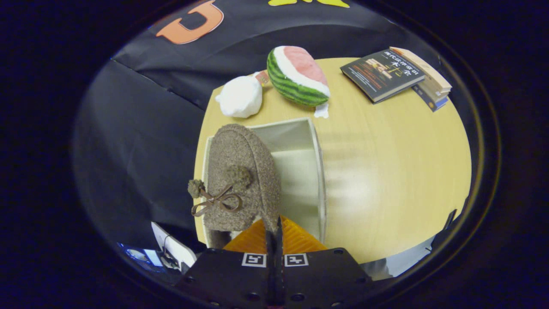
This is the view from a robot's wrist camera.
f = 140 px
Input: From this vantage point, how far off is the round yellow wood table seen at (386,171)? (Unit: m) A rough figure will do. Answer in JSON.
Output: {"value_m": 0.25}
Input: So how far is the soft watermelon slice seen at (298,75) from pixel (282,195)? (Unit: m) A rough figure will do. Answer in JSON.
Output: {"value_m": 0.33}
Input: Estimate the true distance between pixel (331,231) and the round yellow wood table seen at (386,171). (Unit: m) A rough figure will do. Answer in JSON.
Output: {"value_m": 0.21}
Input: closer one? the soft watermelon slice seen at (298,75) / pixel (351,77)
Answer in JSON.
Output: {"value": "soft watermelon slice seen at (298,75)"}
Input: Report the depth value at pixel (372,208). (Unit: m) A rough figure will do. Answer in JSON.
Output: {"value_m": 0.24}
Input: Estimate the camera's range to pixel (282,195). (Unit: m) A rough figure will do. Answer in JSON.
Output: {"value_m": 0.31}
